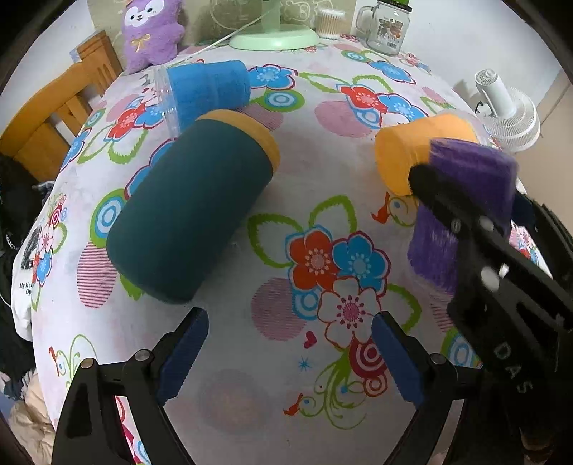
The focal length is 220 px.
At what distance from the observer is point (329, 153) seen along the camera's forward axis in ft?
0.558

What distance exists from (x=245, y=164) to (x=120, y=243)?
7.7 cm

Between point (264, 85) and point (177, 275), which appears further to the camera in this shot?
point (264, 85)

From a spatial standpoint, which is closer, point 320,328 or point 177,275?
point 177,275

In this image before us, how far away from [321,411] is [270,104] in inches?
10.46

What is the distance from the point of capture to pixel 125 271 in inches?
3.26

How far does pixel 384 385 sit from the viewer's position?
113 mm

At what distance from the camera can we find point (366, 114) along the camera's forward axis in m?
0.193

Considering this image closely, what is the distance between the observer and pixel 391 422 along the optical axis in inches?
4.06

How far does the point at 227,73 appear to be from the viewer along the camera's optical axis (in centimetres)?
14.0

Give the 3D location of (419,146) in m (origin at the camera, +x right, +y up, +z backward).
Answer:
(0.086, 0.068, -0.115)

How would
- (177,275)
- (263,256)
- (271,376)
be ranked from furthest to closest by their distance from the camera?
(263,256)
(271,376)
(177,275)

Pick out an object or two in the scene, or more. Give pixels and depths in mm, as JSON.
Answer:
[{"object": "blue cup", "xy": [207, 91], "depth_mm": 138}, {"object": "purple cup", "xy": [465, 186], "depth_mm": 70}, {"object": "orange cup", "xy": [411, 150], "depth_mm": 115}, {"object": "dark green cup", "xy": [189, 207], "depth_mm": 95}]

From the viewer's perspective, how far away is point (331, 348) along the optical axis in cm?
12.2

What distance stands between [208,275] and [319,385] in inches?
3.84

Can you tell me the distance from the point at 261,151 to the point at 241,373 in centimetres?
12.9

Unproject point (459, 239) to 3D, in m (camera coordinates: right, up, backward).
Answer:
(0.065, 0.004, -0.065)

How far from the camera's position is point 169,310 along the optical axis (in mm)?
125
